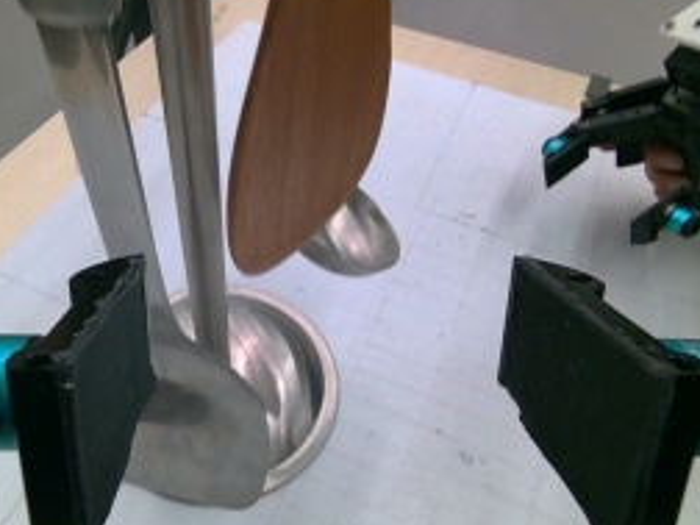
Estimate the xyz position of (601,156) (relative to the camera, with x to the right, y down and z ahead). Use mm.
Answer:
(217, -92, 561)

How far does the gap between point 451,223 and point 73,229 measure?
288mm

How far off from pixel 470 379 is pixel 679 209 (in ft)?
0.554

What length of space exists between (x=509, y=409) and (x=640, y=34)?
76.04 inches

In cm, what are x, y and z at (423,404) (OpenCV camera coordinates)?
(4.3, 8.7, 37.7)

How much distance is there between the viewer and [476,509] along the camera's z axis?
340 millimetres

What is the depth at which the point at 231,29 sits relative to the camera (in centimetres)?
64.1

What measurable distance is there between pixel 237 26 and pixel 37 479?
647mm

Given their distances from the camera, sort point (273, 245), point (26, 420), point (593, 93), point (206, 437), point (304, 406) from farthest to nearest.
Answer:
1. point (593, 93)
2. point (304, 406)
3. point (206, 437)
4. point (273, 245)
5. point (26, 420)

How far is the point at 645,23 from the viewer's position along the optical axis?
202.4 cm

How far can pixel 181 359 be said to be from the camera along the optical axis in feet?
0.775

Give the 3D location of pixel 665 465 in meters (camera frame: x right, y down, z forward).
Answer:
(0.036, 0.024, 0.075)

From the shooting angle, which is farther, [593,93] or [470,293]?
[593,93]

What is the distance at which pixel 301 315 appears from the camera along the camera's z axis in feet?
1.321

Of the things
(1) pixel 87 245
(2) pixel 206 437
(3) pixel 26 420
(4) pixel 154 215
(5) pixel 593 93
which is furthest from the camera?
(5) pixel 593 93

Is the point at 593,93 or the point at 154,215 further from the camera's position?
the point at 593,93

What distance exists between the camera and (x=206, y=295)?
0.941 ft

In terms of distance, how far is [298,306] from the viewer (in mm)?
411

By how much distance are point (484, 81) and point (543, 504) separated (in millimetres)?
426

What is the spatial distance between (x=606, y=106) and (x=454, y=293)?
18.0 cm

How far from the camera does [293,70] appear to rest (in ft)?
0.486

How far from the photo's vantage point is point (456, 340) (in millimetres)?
412
